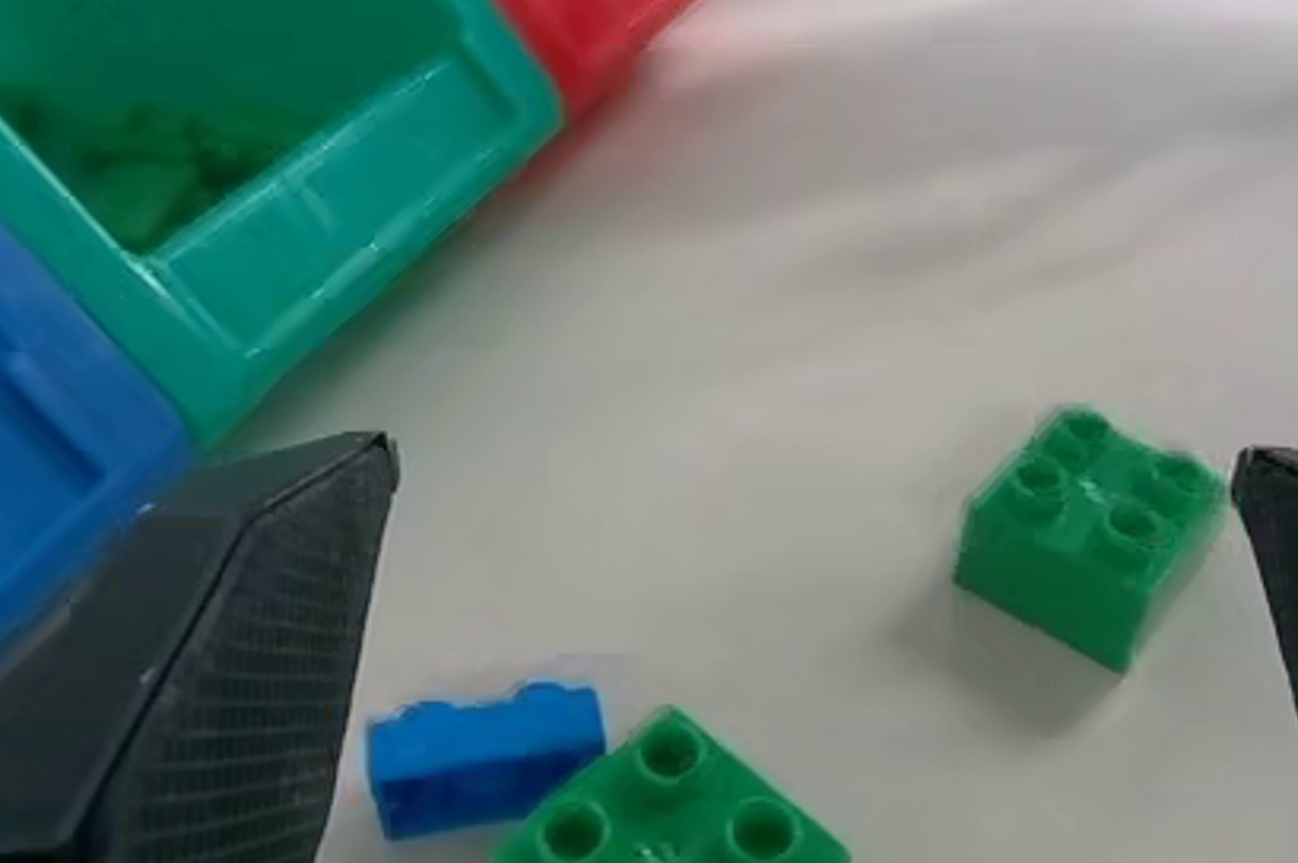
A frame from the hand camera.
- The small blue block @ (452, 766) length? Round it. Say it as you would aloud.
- Three centimetres
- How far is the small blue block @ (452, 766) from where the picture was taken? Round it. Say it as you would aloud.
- Seventeen centimetres
